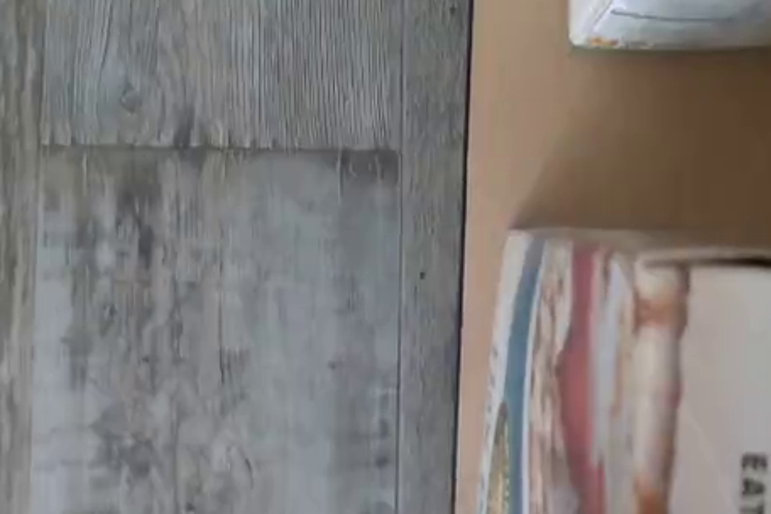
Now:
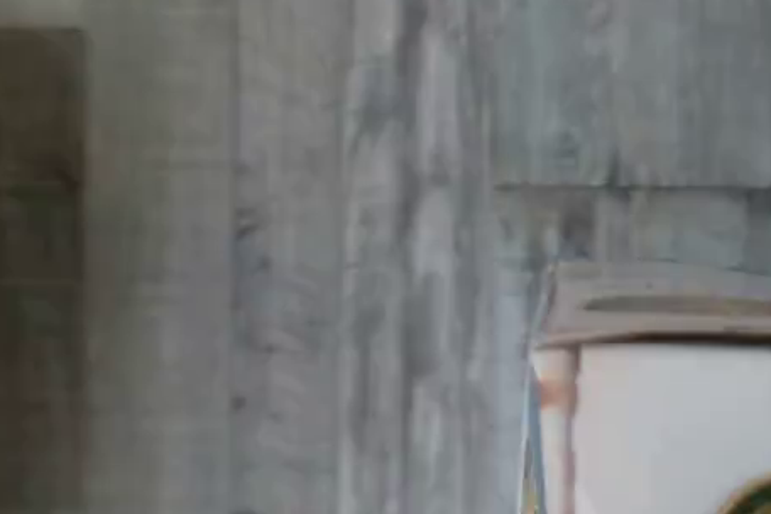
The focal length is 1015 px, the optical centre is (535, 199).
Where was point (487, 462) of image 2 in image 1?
[20, 480]
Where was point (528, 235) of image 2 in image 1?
[77, 205]
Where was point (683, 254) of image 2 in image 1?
[267, 227]
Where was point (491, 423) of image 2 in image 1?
[25, 432]
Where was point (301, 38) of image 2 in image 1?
out of view
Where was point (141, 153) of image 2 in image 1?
out of view
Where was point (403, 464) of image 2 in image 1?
out of view
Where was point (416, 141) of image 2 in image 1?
out of view
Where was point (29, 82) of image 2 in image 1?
out of view
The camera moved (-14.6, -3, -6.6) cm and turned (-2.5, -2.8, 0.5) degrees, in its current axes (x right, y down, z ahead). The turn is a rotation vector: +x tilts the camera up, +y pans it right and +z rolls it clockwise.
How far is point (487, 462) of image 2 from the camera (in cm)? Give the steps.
Same point in image 1: (20, 480)
Lens distortion: small
Corrected for the turn = (20, 480) rotated by (2.5, 2.8, -0.5) degrees = (88, 431)
Disparity in x = 88 - 487 = -399 px
Pixels from centre = 88 - 535 = -447 px
Depth = (focal length * move right - pixels from centre * move ahead) / disparity = (1015 * (-14.6) - (-447) * (-6.6)) / (-399) = (-14819 - 2950.2) / (-399) = -17769.2 / (-399) = 44.5 cm
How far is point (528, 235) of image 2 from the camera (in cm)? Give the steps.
Same point in image 1: (77, 205)
Lens distortion: small
Corrected for the turn = (77, 205) rotated by (2.5, 2.8, -0.5) degrees = (135, 165)
Disparity in x = 135 - 528 = -393 px
Pixels from centre = 135 - 535 = -400 px
Depth = (focal length * move right - pixels from centre * move ahead) / disparity = (1015 * (-14.6) - (-400) * (-6.6)) / (-393) = (-14819 - 2640) / (-393) = -17459 / (-393) = 44.4 cm
